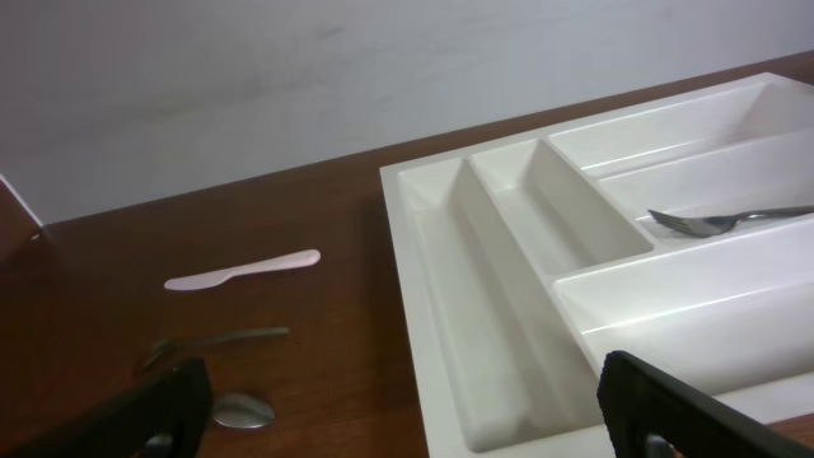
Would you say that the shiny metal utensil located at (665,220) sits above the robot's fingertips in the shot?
yes

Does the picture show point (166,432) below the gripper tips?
yes

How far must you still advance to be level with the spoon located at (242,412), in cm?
13 centimetres

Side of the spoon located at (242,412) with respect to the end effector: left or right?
left

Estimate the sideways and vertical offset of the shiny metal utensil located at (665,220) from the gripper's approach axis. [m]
right 0.22 metres; down 0.08 metres

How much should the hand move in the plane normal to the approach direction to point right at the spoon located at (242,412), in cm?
left 11 centimetres; down 16 centimetres

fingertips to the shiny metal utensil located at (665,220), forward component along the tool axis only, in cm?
25 centimetres

